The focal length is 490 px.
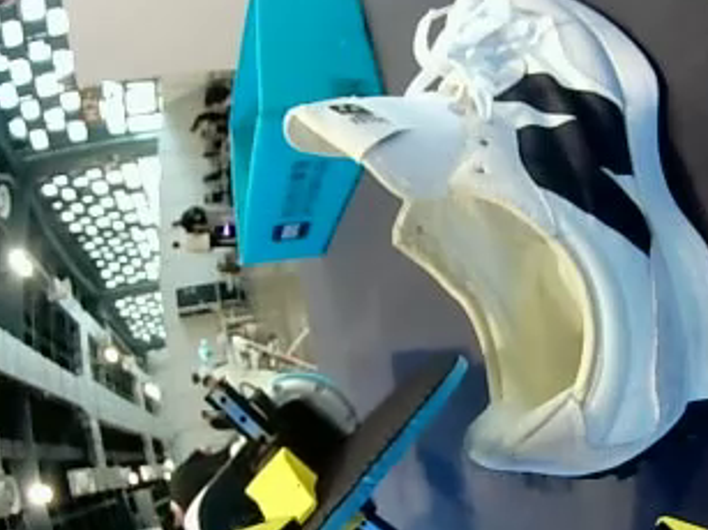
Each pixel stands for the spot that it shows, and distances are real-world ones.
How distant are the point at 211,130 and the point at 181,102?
0.67m

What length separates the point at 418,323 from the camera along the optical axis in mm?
490

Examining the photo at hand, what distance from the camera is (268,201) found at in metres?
0.64

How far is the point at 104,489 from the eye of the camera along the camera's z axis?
6205mm

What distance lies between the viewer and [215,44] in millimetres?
5247

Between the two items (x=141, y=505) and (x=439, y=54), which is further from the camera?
(x=141, y=505)

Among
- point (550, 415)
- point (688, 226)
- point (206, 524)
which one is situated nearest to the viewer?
point (550, 415)

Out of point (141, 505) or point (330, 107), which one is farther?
point (141, 505)

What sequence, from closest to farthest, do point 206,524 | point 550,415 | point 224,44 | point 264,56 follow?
point 550,415, point 206,524, point 264,56, point 224,44

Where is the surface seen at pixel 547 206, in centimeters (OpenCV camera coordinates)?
(6.8, -2.3, 16.4)

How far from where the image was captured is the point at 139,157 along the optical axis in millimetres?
6621

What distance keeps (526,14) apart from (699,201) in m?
0.13

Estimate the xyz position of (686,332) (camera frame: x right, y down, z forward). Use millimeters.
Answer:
(131, 24, 159)

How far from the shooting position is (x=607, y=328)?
0.15 meters

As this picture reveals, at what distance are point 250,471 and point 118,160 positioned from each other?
288.70 inches

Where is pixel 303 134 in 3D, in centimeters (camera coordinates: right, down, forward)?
(-2.2, -5.3, 19.2)

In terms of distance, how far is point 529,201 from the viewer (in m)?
0.17

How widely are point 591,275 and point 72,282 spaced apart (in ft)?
26.78

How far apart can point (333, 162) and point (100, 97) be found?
685.4 cm

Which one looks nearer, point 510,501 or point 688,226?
point 688,226

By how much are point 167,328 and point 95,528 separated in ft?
10.75

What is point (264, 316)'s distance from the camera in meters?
6.24

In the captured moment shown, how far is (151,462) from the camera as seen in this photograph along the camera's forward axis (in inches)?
274.18
